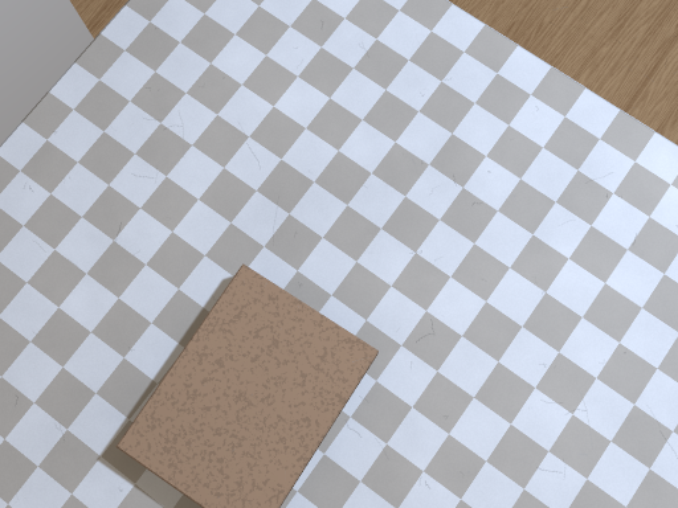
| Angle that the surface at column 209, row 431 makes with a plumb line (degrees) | 90 degrees |
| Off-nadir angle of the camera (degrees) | 14 degrees |
